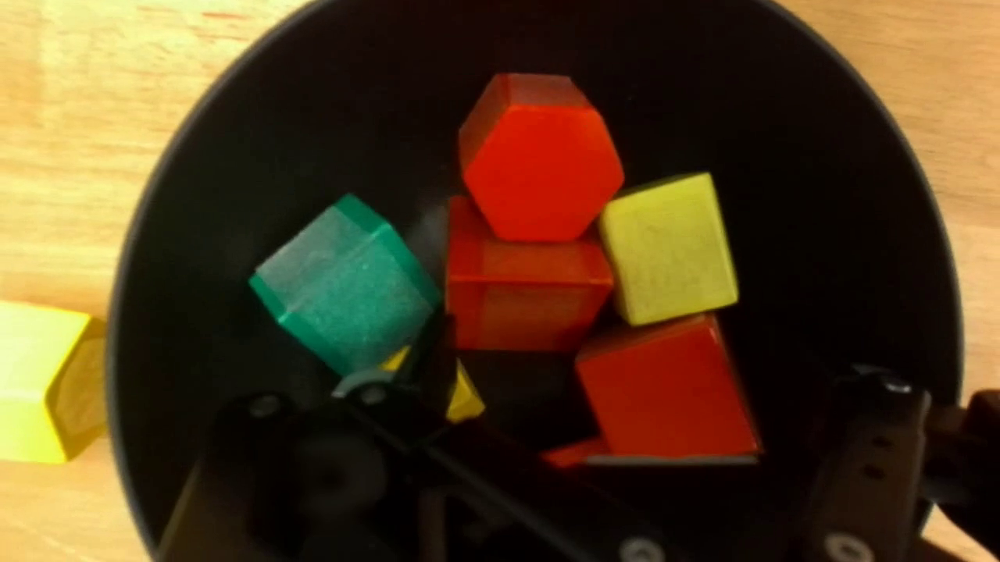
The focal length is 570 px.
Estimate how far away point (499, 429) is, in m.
0.178
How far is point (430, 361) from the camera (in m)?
0.128
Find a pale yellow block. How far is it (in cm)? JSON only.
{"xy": [671, 254], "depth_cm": 14.2}
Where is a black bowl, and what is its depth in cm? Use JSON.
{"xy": [125, 272], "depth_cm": 10.5}
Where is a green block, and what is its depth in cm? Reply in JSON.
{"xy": [344, 285], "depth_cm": 14.2}
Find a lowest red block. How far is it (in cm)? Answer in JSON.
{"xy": [671, 398], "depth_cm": 14.8}
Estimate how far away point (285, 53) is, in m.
0.108
